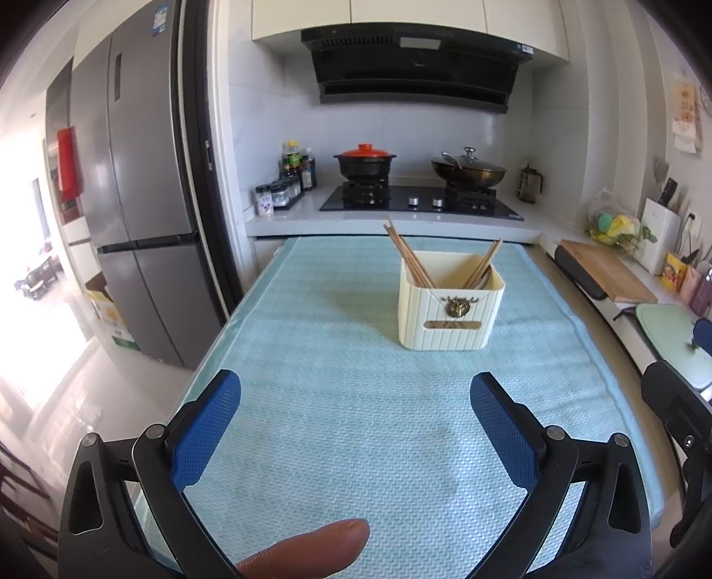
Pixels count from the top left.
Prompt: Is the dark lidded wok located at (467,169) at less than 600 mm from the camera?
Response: No.

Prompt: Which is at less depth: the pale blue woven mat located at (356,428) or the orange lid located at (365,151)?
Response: The pale blue woven mat.

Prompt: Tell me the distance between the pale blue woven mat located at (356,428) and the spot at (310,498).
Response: Around 11.4 cm.

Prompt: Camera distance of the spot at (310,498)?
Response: Around 25.0 cm.

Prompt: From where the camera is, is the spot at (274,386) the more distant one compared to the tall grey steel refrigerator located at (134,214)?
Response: No.

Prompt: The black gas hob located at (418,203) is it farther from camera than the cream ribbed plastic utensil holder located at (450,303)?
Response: Yes.

